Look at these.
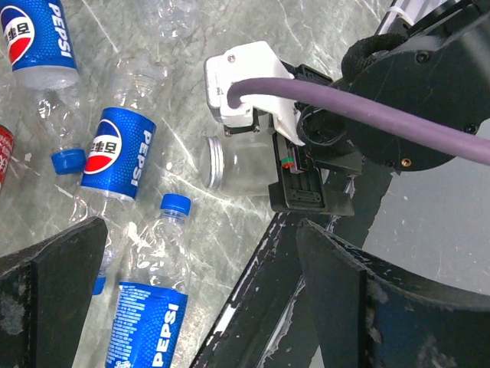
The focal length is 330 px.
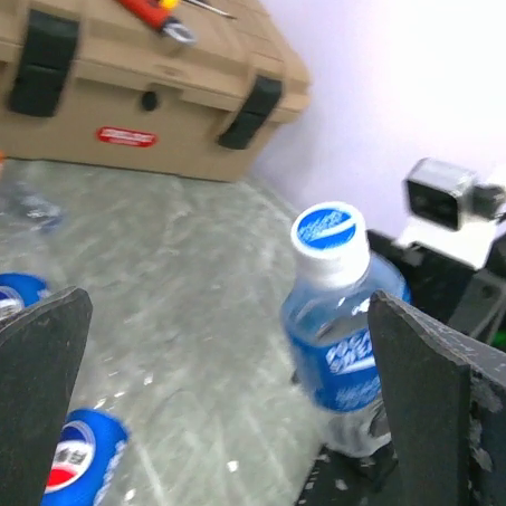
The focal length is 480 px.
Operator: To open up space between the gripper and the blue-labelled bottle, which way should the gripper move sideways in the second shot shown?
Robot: left
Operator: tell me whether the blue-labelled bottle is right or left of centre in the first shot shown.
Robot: left
